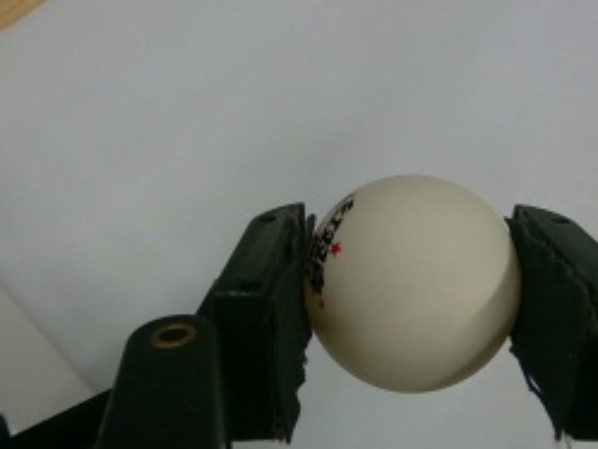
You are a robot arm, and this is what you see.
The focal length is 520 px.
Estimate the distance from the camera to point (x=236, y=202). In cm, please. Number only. 25.7
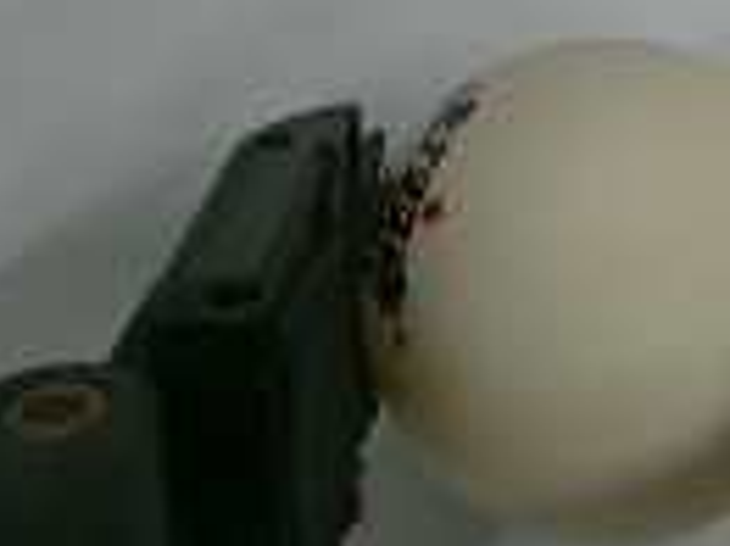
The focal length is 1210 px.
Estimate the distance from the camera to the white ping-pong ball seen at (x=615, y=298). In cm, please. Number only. 7.4
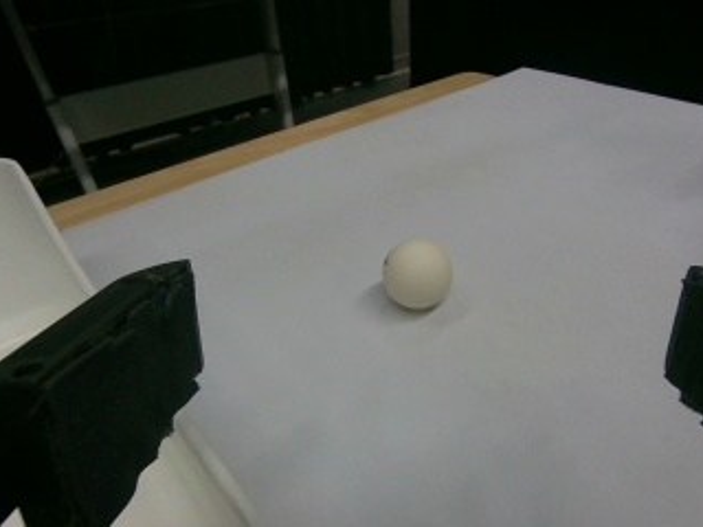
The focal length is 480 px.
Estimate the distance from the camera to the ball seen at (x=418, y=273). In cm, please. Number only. 25.5
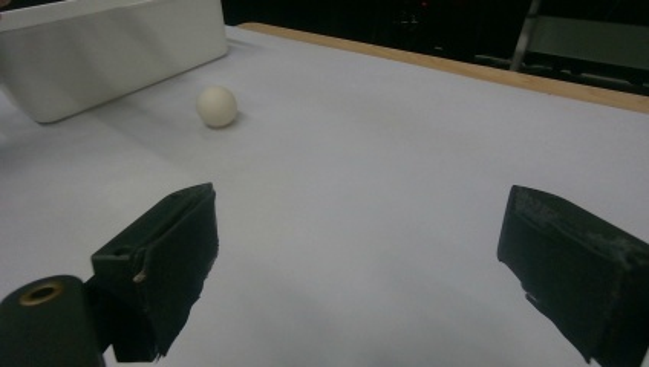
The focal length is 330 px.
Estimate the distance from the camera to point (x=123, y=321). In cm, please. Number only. 6.2
